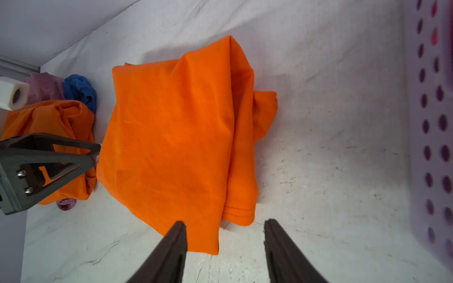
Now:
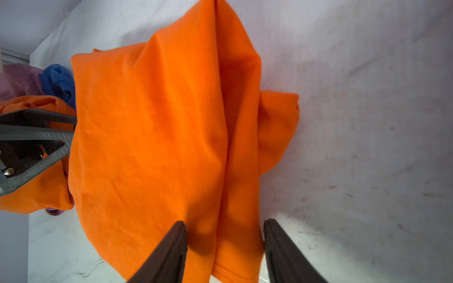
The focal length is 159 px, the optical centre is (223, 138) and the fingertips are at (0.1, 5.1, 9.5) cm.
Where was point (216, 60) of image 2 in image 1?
[230, 72]
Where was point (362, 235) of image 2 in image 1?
[317, 177]
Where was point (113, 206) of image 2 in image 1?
[146, 175]
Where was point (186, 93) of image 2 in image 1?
[209, 91]
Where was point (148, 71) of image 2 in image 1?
[180, 77]
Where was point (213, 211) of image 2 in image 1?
[226, 165]
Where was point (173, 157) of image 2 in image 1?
[195, 136]
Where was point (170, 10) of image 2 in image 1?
[187, 37]
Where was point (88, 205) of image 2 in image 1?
[123, 178]
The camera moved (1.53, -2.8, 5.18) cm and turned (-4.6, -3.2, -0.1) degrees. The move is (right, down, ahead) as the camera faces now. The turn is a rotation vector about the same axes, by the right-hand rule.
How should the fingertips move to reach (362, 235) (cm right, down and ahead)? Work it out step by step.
Match in image 1: (317, 177)
Lens distortion: small
Corrected for the turn = (317, 177) rotated by (4.6, 3.2, 0.1) degrees = (328, 165)
Shift in y = 165 - 235 = -70 px
Pixels from centre = 165 - 138 = 27 px
Depth = (focal length * move down - pixels from centre * move ahead) / shift = (159 * (-2.8) - 27 * 5.18) / (-70) = (-445.2 - 139.86) / (-70) = -585.06 / (-70) = 8.4 cm
Right of the camera: about 7.3 cm
Down from the camera: about 4.8 cm
Offset = (right, down, depth) - fingertips = (7.3, 4.8, 8.4) - (0.1, 5.1, 9.5) = (7.2, -0.3, -1.1) cm
Between the fingers? no
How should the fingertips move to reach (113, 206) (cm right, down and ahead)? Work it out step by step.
Match in image 1: (146, 175)
Lens distortion: small
Corrected for the turn = (146, 175) rotated by (4.6, 3.2, 0.1) degrees = (158, 161)
Shift in x = 158 - 113 = 45 px
Pixels from centre = 158 - 223 = -65 px
Depth = (focal length * move right - pixels from centre * move ahead) / shift = (159 * 1.53 - (-65) * 5.18) / 45 = (243.27 - (-336.7)) / 45 = 579.97 / 45 = 12.9 cm
Right of the camera: about -9.0 cm
Down from the camera: about 5.1 cm
Offset = (right, down, depth) - fingertips = (-9.0, 5.1, 12.9) - (0.1, 5.1, 9.5) = (-9.1, 0.0, 3.4) cm
Between the fingers? no
